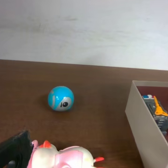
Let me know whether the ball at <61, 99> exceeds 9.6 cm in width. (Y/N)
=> N
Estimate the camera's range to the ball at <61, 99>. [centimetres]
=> 33.0
